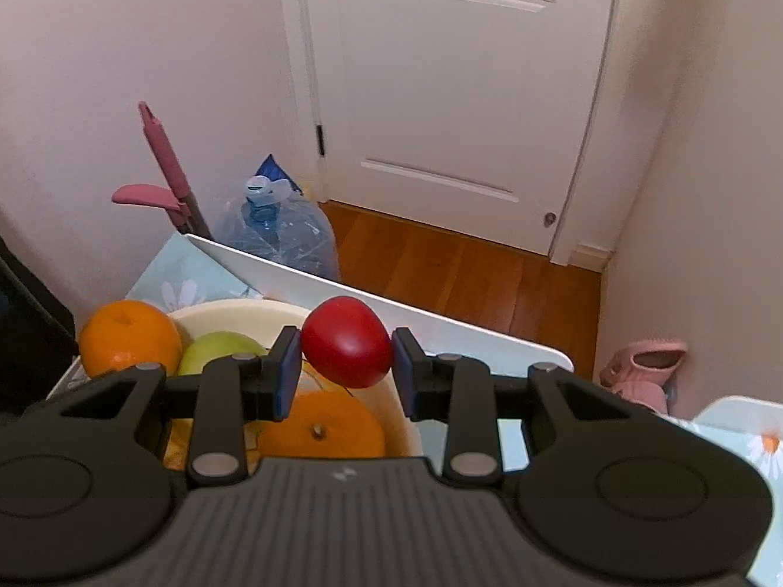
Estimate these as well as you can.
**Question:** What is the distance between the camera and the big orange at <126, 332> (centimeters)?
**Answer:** 20.0cm

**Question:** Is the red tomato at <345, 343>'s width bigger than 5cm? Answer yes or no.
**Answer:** no

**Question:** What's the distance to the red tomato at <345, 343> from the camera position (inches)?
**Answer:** 5.0in

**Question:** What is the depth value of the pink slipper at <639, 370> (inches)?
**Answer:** 20.2in

